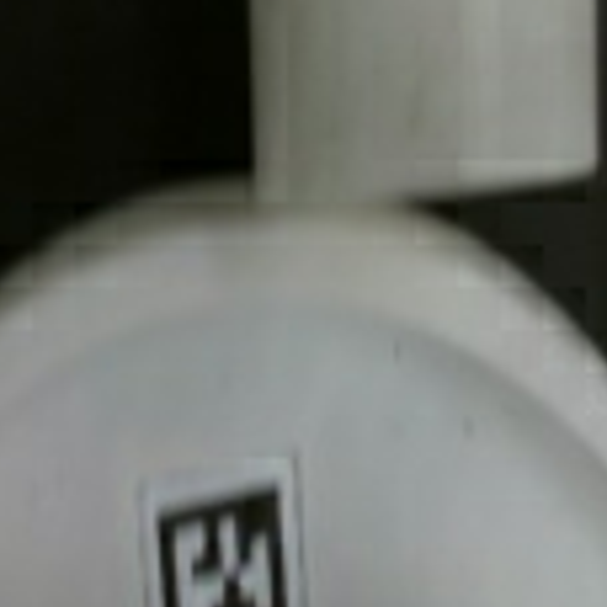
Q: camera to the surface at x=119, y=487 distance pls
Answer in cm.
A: 13.4
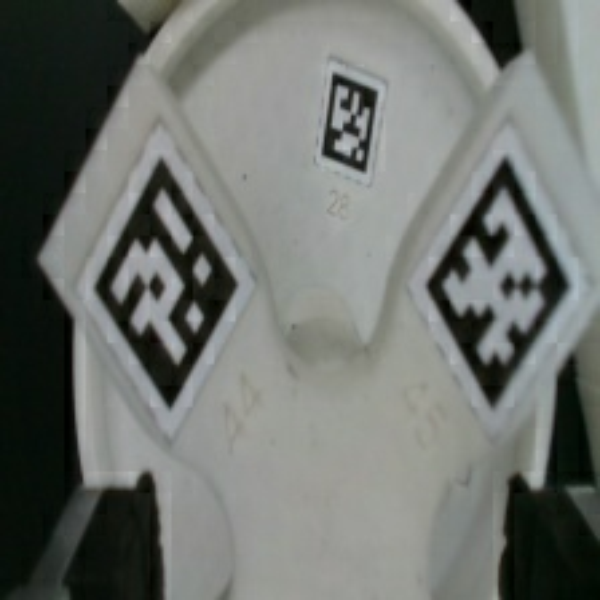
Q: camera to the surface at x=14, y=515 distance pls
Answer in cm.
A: 20.0
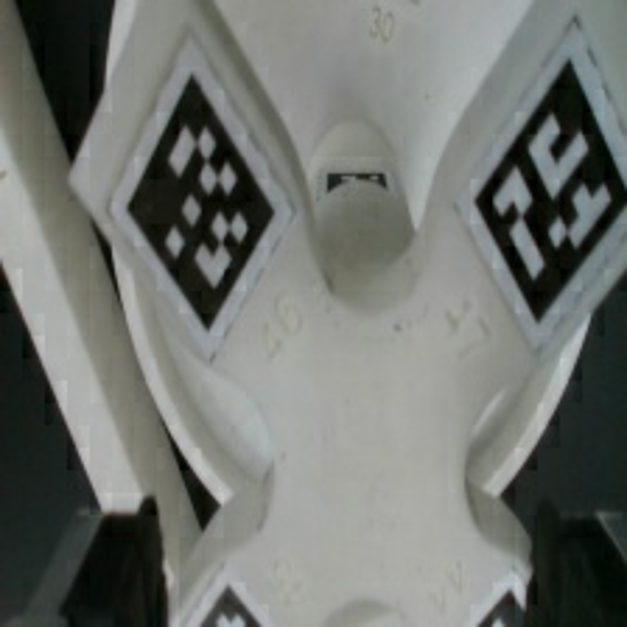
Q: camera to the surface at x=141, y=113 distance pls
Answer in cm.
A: 7.9
